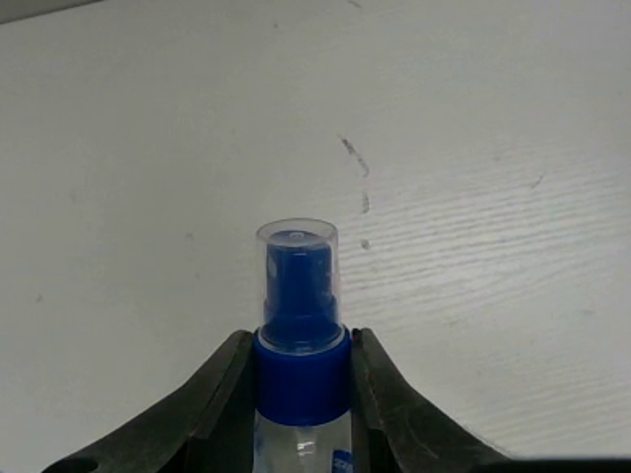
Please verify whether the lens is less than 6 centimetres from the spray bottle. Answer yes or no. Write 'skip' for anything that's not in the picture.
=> no
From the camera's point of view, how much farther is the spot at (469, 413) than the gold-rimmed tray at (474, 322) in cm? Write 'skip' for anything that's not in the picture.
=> skip
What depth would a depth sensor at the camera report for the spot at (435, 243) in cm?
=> 33.1 centimetres
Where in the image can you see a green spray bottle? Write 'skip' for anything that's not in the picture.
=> skip
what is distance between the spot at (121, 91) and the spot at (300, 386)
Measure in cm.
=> 27.5 centimetres
